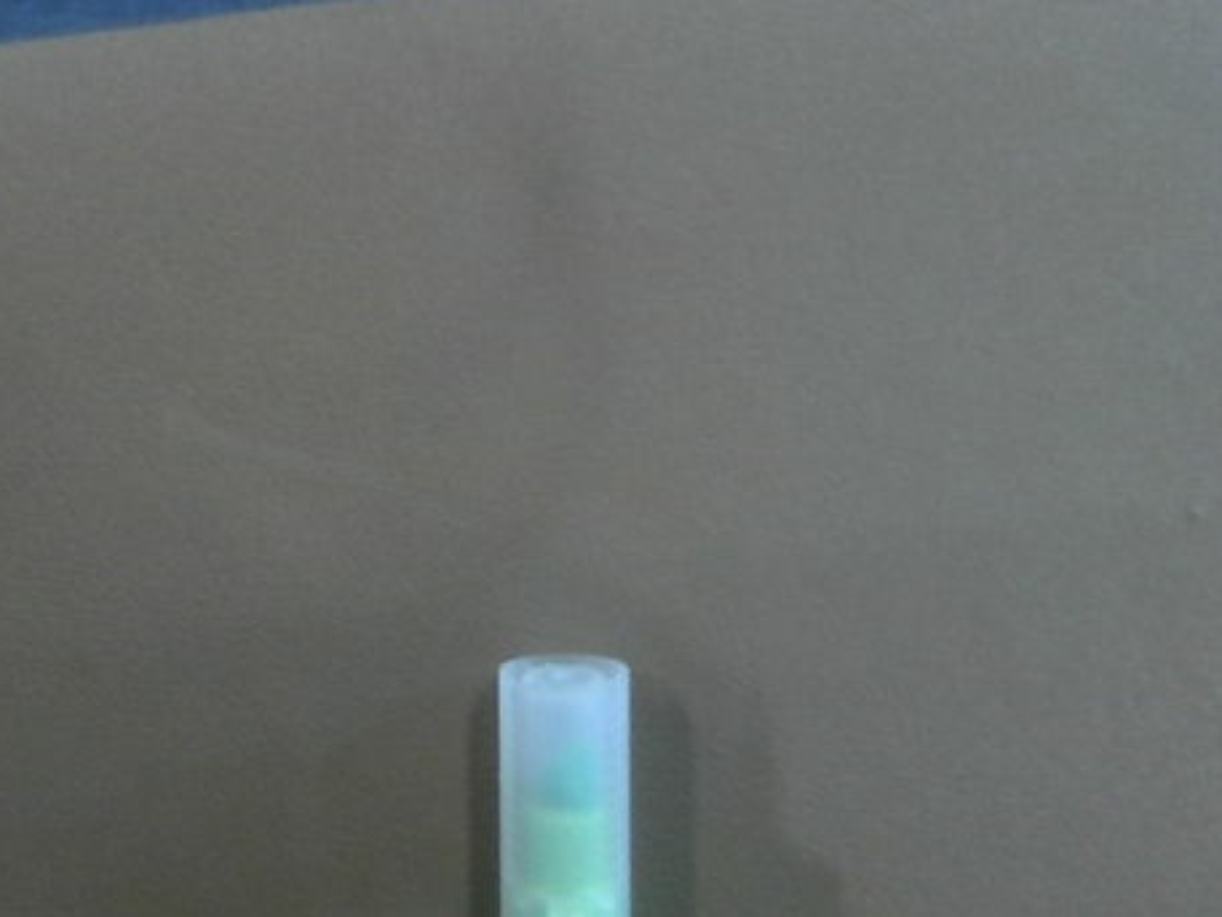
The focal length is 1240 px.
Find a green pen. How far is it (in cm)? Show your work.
Position in the image: (562, 701)
Endpoints: (502, 809), (628, 808)
Span in the image = √((628 - 502)² + (809 - 808)²) = 126 px
Physical span ≈ 1.6 cm
Distance = focal length × physical span / span in the image = 1240 × 1.6 / 126 = 15.7 cm
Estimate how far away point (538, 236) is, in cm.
15.8
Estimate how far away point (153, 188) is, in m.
0.158
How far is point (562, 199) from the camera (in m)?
0.158
